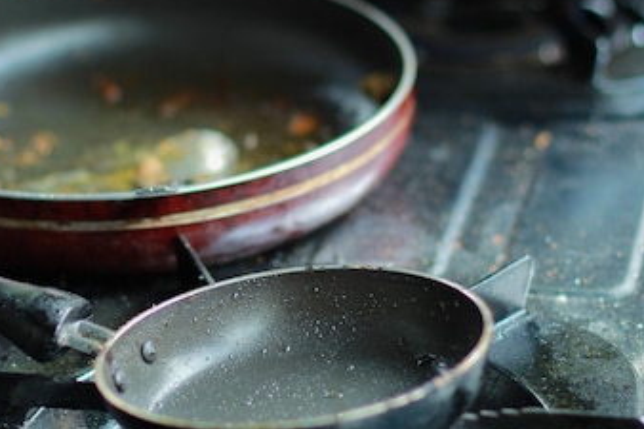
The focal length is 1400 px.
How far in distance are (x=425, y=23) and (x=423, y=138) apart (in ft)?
0.58

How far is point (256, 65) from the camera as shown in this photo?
3.53ft

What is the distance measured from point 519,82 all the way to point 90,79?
33 centimetres

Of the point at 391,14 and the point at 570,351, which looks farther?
the point at 391,14

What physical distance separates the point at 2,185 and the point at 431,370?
1.29 ft

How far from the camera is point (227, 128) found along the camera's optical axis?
39.9 inches

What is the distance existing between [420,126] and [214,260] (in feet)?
0.85

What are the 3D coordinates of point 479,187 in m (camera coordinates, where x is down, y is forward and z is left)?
(-0.02, 0.96, -0.11)

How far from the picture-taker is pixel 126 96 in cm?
107

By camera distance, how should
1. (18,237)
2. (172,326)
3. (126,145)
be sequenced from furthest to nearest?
(126,145)
(18,237)
(172,326)

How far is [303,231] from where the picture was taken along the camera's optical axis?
0.86m

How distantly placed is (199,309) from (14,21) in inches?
19.0

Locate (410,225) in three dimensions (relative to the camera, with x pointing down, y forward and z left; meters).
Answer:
(0.01, 0.91, -0.06)

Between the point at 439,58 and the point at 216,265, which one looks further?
the point at 439,58

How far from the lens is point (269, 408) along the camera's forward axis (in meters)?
0.66

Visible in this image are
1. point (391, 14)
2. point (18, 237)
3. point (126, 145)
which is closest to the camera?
point (18, 237)

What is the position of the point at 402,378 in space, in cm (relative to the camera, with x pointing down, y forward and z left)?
(8, 68, -4)

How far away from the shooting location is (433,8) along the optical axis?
119cm

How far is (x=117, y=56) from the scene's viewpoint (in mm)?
1104

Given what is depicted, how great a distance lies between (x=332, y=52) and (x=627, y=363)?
0.40 m

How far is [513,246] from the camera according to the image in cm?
88

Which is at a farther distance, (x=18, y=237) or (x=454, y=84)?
(x=454, y=84)

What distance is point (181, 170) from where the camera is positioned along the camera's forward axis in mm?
950
